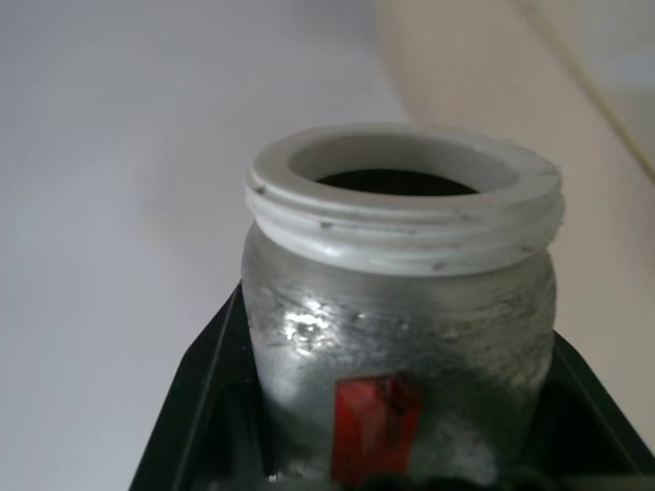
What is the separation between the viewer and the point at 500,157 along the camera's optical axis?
2.41 inches

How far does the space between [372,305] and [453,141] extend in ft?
0.102

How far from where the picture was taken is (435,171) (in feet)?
0.224

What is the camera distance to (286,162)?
0.207ft

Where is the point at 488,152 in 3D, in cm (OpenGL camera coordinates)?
(2.5, 1.4, -6.2)

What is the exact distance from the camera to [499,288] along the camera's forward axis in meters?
0.055

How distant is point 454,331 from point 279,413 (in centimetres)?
2.9

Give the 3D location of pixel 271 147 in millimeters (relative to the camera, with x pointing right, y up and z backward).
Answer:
(-9, 16, -64)

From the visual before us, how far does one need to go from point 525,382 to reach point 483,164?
34 millimetres

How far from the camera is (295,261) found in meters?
0.056

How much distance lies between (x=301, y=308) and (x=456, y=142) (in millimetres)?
37

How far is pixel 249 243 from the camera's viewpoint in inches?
2.46

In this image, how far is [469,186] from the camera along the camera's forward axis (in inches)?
2.60

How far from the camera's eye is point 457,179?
0.067 metres

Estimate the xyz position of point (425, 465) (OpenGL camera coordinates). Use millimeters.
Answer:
(14, -32, -59)

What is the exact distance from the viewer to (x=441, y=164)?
0.221ft
